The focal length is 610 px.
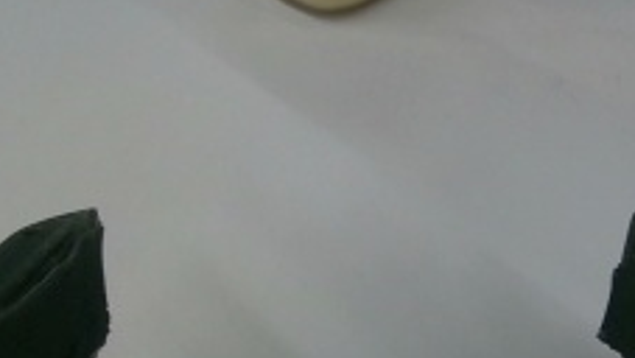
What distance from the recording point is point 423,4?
28.0 centimetres

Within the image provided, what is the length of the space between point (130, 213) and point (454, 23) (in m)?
0.159

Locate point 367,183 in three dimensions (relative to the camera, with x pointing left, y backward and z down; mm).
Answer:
(-17, -207, 2)

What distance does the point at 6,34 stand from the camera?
0.954 ft

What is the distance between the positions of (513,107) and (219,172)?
4.32 inches

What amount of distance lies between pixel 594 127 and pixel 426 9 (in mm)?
96

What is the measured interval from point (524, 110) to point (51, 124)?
0.182 m

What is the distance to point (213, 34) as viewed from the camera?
276 mm

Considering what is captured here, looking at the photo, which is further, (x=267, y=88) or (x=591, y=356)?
(x=267, y=88)

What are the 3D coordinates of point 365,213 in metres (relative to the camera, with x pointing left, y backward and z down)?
(-0.015, -0.197, 0.011)

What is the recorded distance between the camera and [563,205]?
19.4cm

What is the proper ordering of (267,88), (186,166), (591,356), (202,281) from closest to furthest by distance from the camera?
(591,356) → (202,281) → (186,166) → (267,88)

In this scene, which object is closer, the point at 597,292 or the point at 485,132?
the point at 597,292

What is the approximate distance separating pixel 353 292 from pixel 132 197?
86mm

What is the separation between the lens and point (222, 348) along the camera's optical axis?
0.167 m

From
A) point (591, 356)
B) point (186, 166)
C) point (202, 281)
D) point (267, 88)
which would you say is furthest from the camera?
point (267, 88)

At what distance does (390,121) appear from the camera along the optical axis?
227mm

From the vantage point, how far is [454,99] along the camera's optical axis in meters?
0.233

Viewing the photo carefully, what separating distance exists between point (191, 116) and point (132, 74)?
0.140 feet

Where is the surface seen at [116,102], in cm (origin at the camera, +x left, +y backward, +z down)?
(8.3, -24.8, -3.1)

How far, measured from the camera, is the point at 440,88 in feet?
0.781

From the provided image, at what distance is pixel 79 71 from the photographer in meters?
0.264

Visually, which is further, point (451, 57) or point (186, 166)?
point (451, 57)
